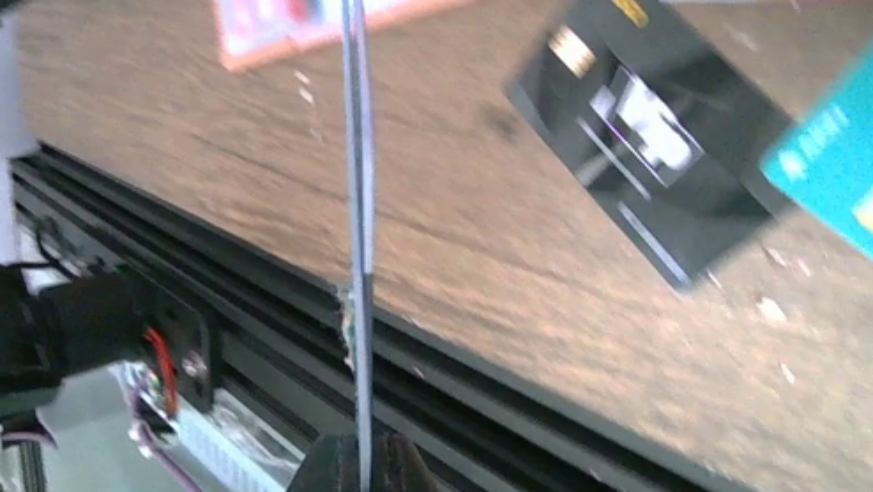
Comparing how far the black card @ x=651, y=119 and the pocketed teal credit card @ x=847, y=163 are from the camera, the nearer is the pocketed teal credit card.
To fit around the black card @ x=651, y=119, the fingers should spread 5.3 centimetres.
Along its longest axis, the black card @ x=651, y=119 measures 8.1 centimetres.
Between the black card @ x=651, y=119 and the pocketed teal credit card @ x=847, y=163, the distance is 4.9 centimetres.
